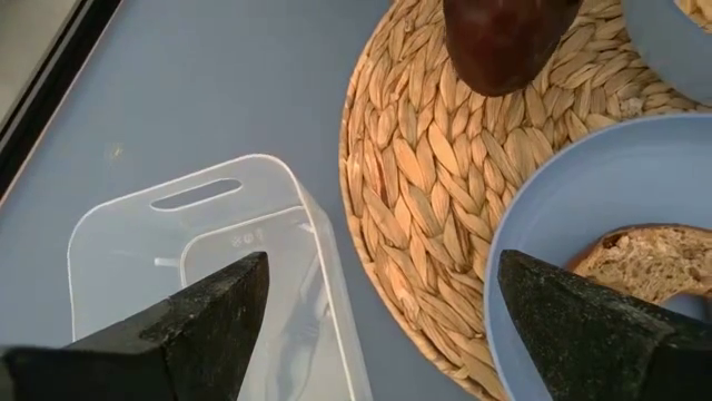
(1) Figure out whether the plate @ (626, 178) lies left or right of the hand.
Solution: I'm going with right.
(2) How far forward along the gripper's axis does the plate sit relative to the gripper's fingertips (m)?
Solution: Estimated 0.093 m.
